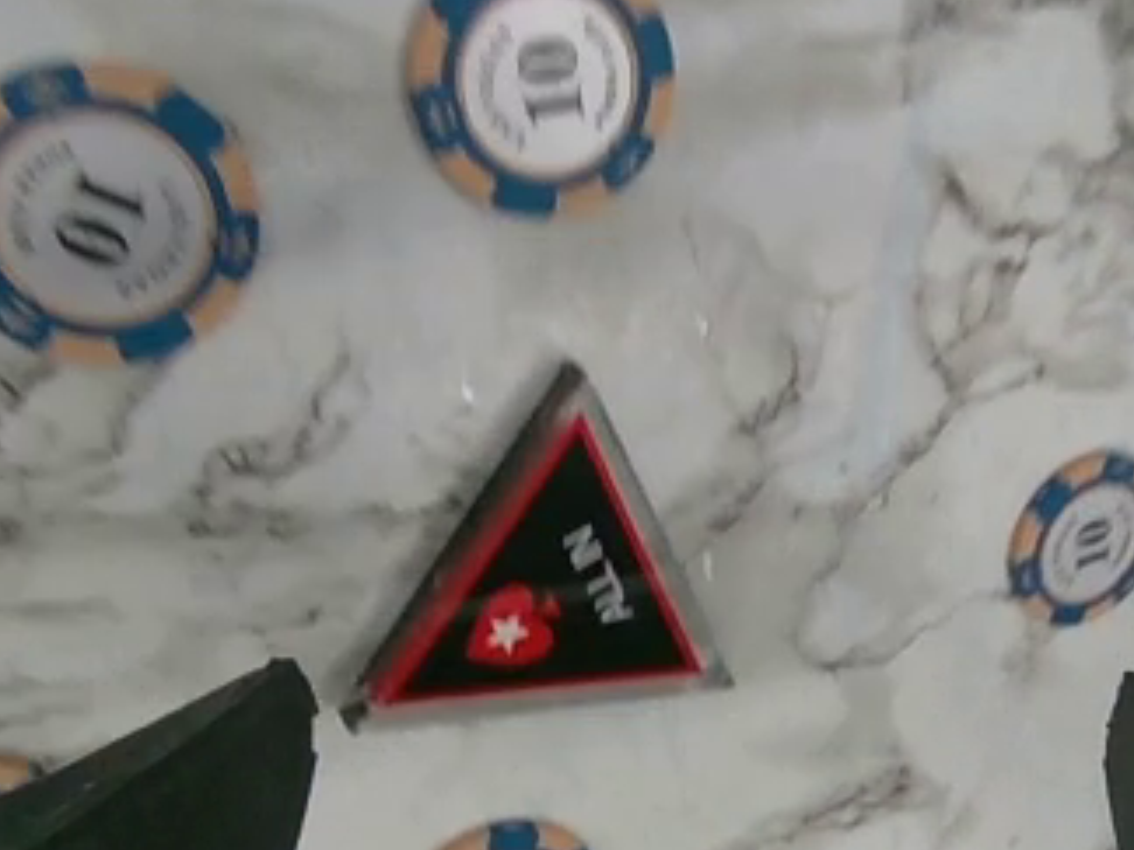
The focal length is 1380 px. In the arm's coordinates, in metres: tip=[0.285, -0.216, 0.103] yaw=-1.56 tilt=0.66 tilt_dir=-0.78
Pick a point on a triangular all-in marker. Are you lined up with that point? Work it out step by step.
Triangular all-in marker: at (558, 603)
Where the gripper would land if lowered straight down: (459, 450)
Offset right in the picture ≈ 0.013 m
Offset up in the picture ≈ -0.027 m
Picture right, in the arm's axes = (cos(yaw), sin(yaw)) = (cos(-1.56), sin(-1.56)) = (0.011, -1.000)
Picture up, in the arm's axes = (-sin(yaw), cos(yaw)) = (1.000, 0.011)
Move = offset right · picture right + offset up · picture up = 0.013 · (0.011, -1.000) + (-0.027) · (1.000, 0.011) = (-0.027, -0.013) m
Target = tip + move = (0.285, -0.216) + (-0.027, -0.013) = (0.258, -0.229) m
Length of the move = √((-0.027)² + (-0.013)²) = 0.030 m
Lined up (within 0.02 m)? 0.030 ≥ 0.02, so no
